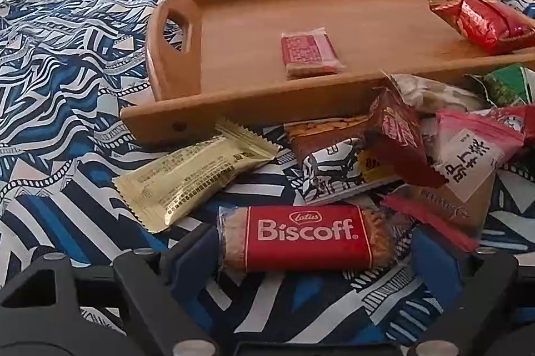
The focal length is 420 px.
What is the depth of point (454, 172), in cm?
16.8
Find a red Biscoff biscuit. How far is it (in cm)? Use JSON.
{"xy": [306, 236], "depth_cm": 15.0}
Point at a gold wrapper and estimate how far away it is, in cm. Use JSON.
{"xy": [192, 178], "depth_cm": 18.7}
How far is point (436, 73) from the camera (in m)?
0.240
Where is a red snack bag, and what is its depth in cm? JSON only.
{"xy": [487, 21], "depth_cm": 28.9}
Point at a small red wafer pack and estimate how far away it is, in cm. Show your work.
Pixel: (311, 53)
Edges: (282, 58), (333, 50)
Apparent size = √((333 - 282)² + (58 - 50)²) = 52 px
Actual size ≈ 3.7 cm
Distance = focal length · actual size / apparent size = 420 · 3.7 / 52 = 29.9 cm
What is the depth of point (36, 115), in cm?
24.8
